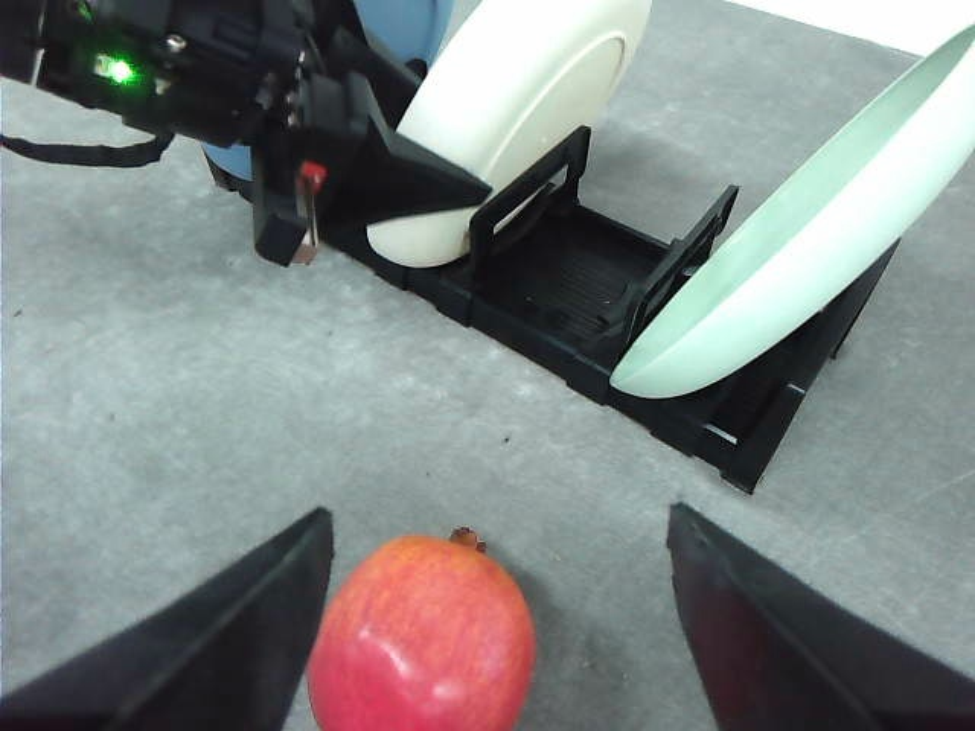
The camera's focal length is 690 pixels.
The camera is 29.6 cm above the work surface.
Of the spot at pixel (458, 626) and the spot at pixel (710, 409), the spot at pixel (458, 626) is higher.
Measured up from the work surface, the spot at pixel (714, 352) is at 11.2 cm.
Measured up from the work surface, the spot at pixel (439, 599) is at 7.1 cm.
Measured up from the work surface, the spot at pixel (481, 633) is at 6.8 cm.
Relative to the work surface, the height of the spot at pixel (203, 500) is 0.0 cm.
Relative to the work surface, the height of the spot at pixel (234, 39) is 17.9 cm.
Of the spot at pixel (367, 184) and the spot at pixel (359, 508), the spot at pixel (367, 184) is higher.
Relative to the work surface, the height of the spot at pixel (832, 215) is 16.3 cm.
